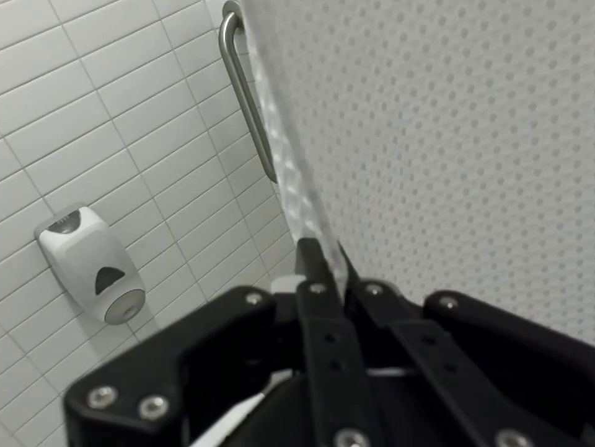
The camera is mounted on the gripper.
Figure out the length of the soap dispenser. Answer in inches. Answer in a sentence.
Answer: My estimate is 12.2 inches.
I need the width of the soap dispenser. Answer in inches. Answer in a sentence.
Answer: That'd be about 6.3 inches.
For my depth test, please say which of the grab bar and the soap dispenser is the farther object. Answer in a sentence.
Answer: I think the grab bar.
